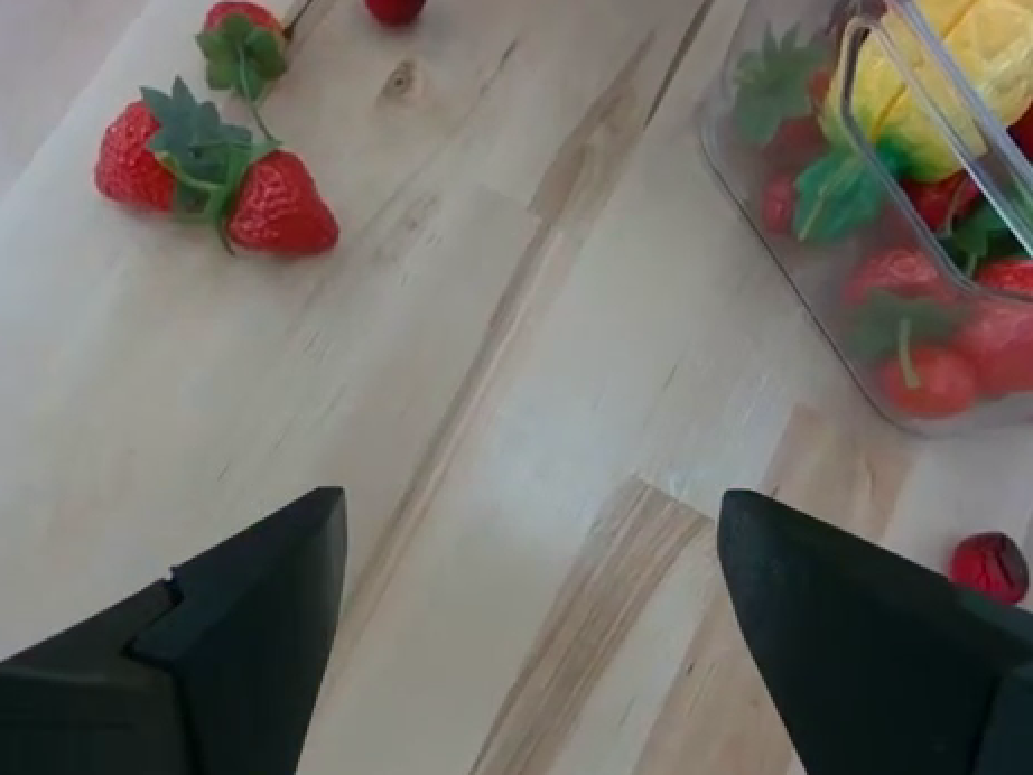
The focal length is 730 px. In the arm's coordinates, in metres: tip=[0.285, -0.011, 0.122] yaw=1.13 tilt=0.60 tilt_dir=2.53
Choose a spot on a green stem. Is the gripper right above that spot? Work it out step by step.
Green stem: pixel (287, 25)
Where the gripper would land: (460, 548)
Offset right in the picture: about -0.062 m
Offset up in the picture: about 0.181 m
Picture right, in the arm's axes = (cos(yaw), sin(yaw)) = (cos(1.13), sin(1.13)) = (0.427, 0.904)
Picture up, in the arm's axes = (-sin(yaw), cos(yaw)) = (-0.904, 0.427)
Move = offset right * picture right + offset up * picture up = -0.062 * (0.427, 0.904) + 0.181 * (-0.904, 0.427) = (-0.190, 0.021) m
New position = tip + move = (0.285, -0.011) + (-0.190, 0.021) = (0.095, 0.010) m
Length of the move = sqrt((-0.190)^2 + 0.021^2) = 0.191 m
Lined up (within 0.02 m)? 0.191 >= 0.02, so no
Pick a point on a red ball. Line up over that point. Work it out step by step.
Red ball: pixel (989, 565)
Where the gripper would land: (460, 548)
Offset right in the picture: about 0.164 m
Offset up in the picture: about -0.007 m
Picture right, in the arm's axes = (cos(yaw), sin(yaw)) = (cos(1.13), sin(1.13)) = (0.427, 0.904)
Picture up, in the arm's axes = (-sin(yaw), cos(yaw)) = (-0.904, 0.427)
Move = offset right * picture right + offset up * picture up = 0.164 * (0.427, 0.904) + (-0.007) * (-0.904, 0.427) = (0.076, 0.145) m
New position = tip + move = (0.285, -0.011) + (0.076, 0.145) = (0.361, 0.134) m
Length of the move = sqrt(0.076^2 + 0.145^2) = 0.164 m
Already lined up (within 0.02 m)? 0.164 >= 0.02, so no
